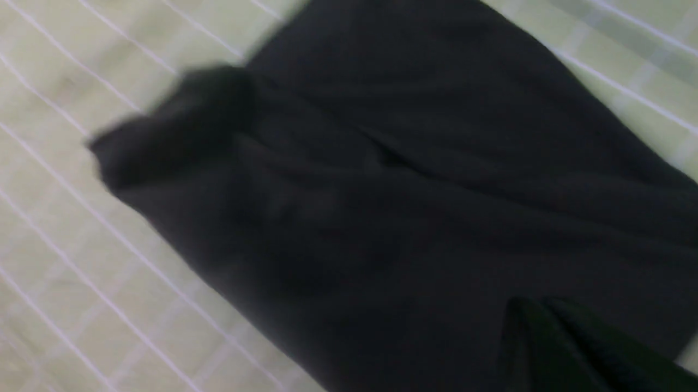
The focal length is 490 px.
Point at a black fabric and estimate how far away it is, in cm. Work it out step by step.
Pixel: (391, 178)
Endpoints: (288, 354), (556, 59)
Size in the image = √((556 - 288)² + (354 - 59)²) = 399 px
True size ≈ 24.3 cm
Distance from the camera = focal length · true size / size in the image = 490 · 24.3 / 399 = 29.8 cm
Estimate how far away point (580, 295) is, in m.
0.281
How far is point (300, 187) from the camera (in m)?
0.320
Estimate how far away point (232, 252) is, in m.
0.324
